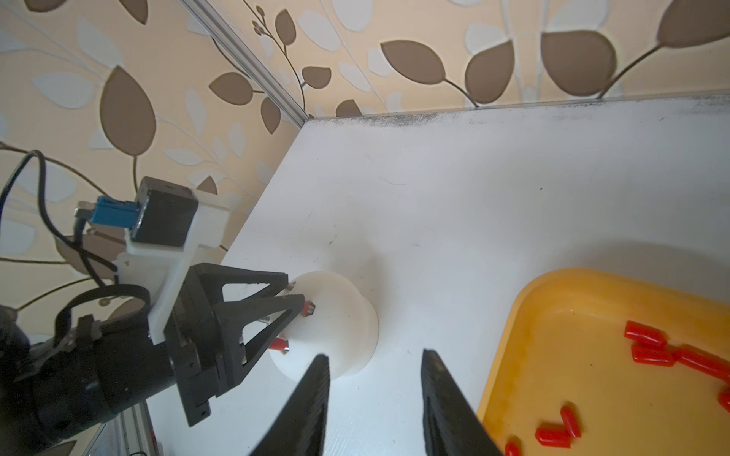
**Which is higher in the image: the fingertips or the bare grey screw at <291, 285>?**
the bare grey screw at <291, 285>

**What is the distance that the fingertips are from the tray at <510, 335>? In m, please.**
0.175

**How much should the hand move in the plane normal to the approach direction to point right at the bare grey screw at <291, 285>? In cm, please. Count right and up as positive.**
-9.2, -10.0

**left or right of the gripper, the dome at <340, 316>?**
left

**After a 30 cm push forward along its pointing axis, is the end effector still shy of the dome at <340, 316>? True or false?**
false

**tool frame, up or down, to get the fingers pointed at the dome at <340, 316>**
down

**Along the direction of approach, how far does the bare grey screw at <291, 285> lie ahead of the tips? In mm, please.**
165

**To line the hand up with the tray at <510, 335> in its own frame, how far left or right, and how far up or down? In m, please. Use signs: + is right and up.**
0.117, -0.089

